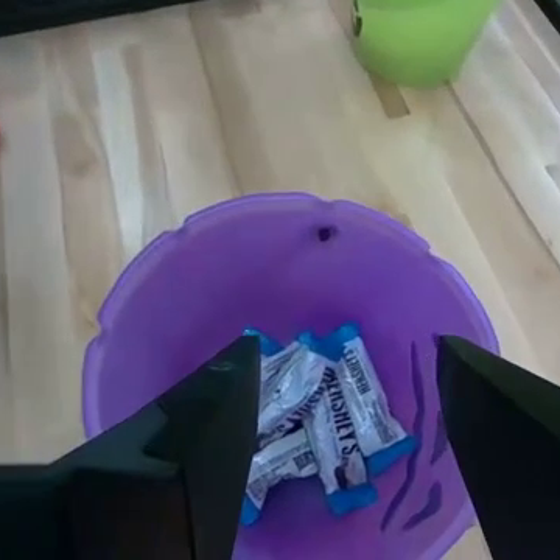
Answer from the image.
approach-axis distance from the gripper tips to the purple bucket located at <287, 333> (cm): 21.0
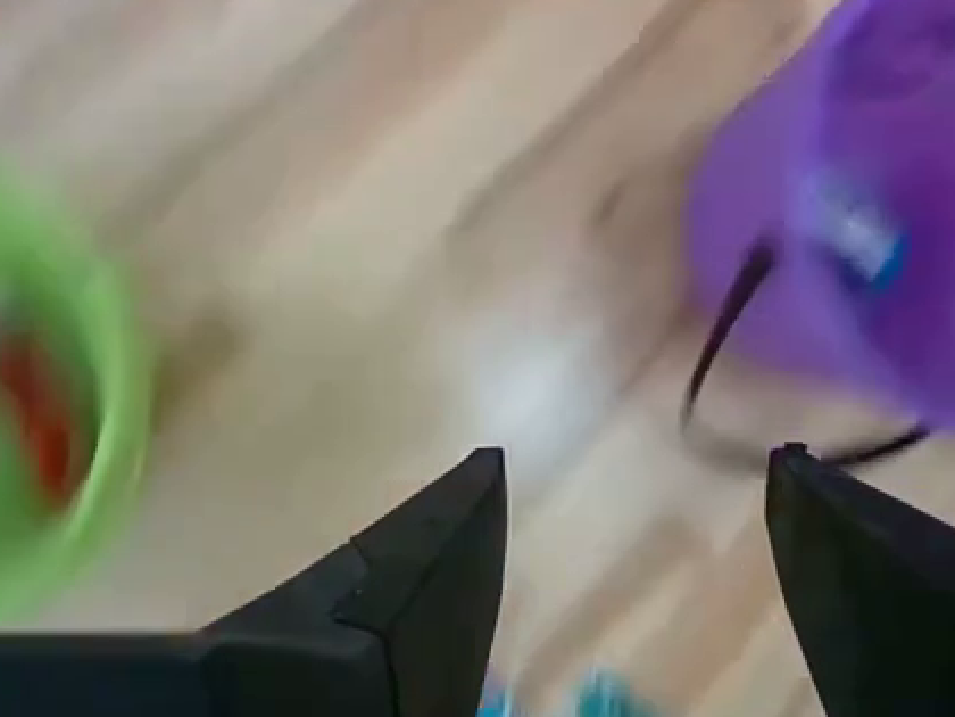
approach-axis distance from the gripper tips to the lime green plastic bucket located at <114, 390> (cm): 9.3
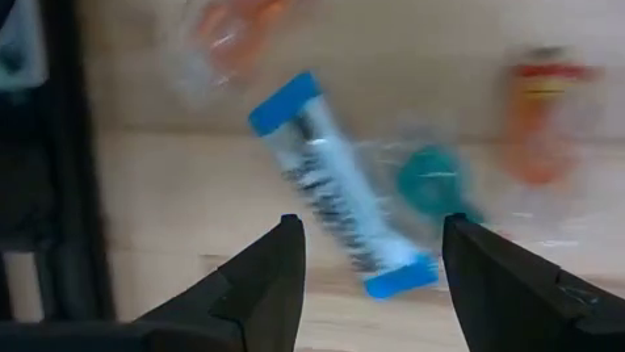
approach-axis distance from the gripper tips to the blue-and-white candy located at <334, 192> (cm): 5.0
